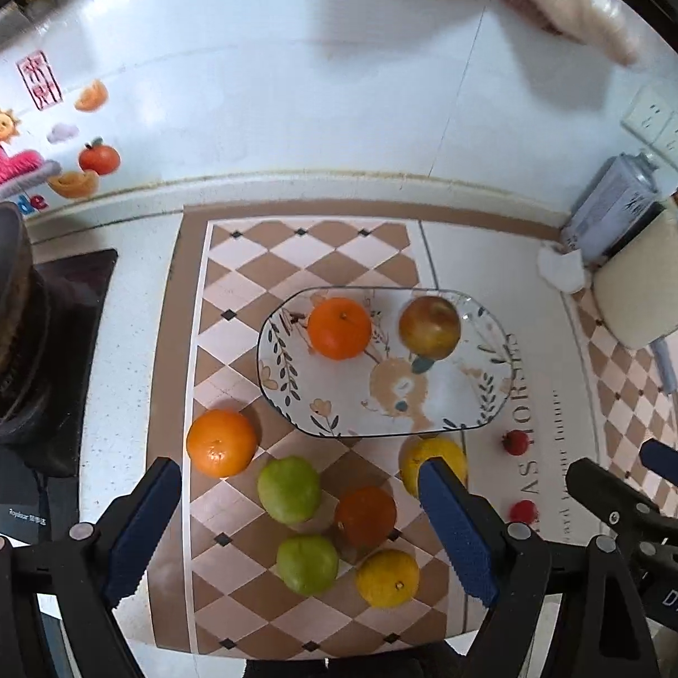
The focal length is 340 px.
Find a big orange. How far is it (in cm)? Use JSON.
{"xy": [222, 441], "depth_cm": 28.2}
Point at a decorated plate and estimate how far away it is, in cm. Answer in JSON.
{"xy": [386, 391], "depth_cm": 33.9}
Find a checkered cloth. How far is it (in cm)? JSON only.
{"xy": [260, 263], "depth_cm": 40.0}
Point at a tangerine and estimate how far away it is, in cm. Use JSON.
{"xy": [367, 511], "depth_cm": 26.4}
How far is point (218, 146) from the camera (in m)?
0.35
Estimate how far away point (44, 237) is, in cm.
42.6
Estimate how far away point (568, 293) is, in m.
0.39
